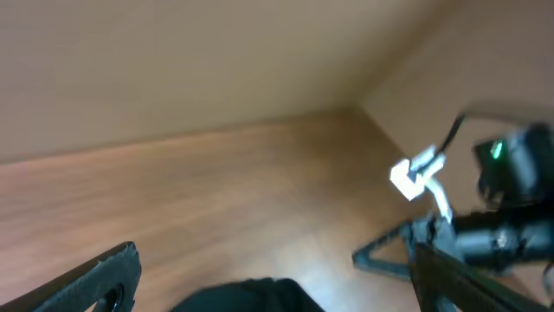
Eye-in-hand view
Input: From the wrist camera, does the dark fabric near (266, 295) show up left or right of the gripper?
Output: left
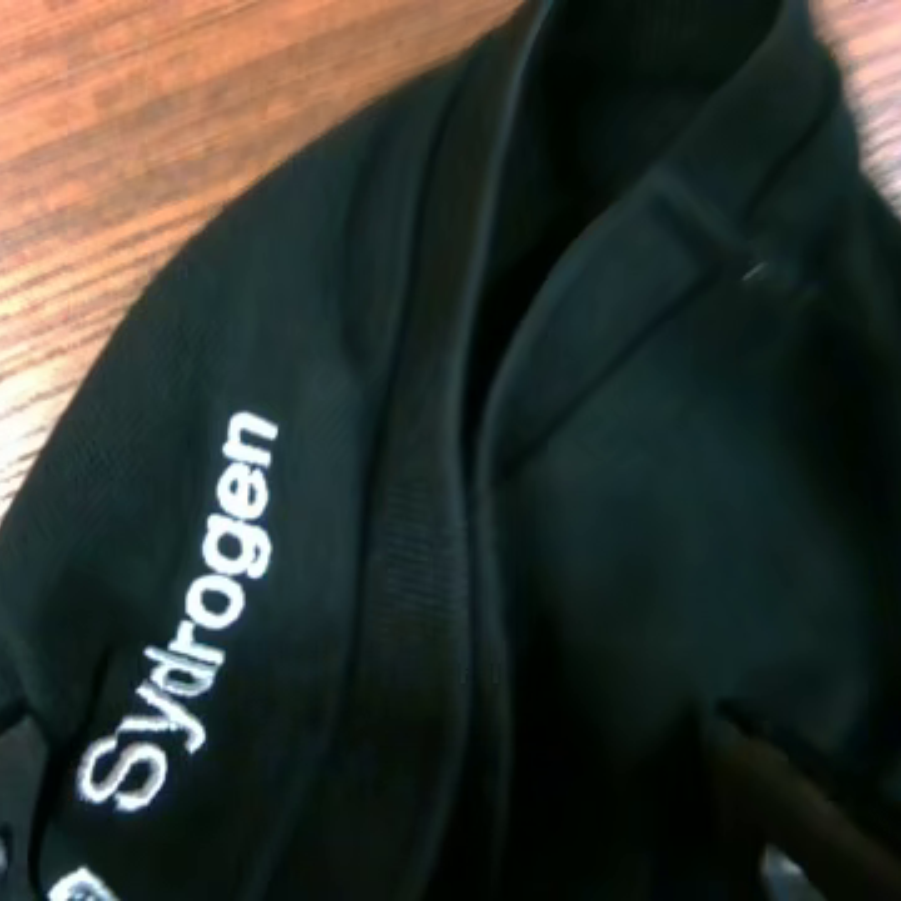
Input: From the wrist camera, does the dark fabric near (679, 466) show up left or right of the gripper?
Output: right
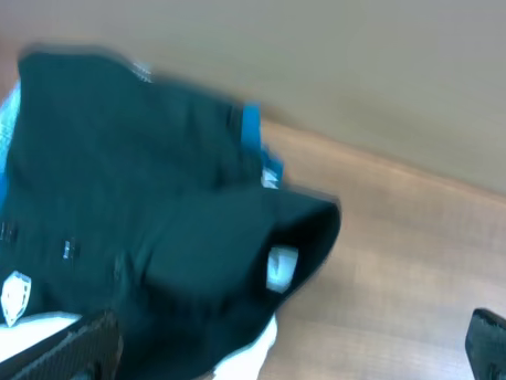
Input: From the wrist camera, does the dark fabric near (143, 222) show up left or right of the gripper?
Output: left
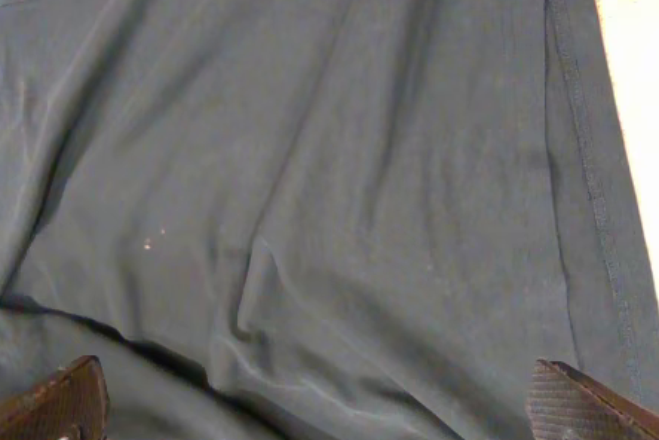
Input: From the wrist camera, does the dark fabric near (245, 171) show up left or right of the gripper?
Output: left
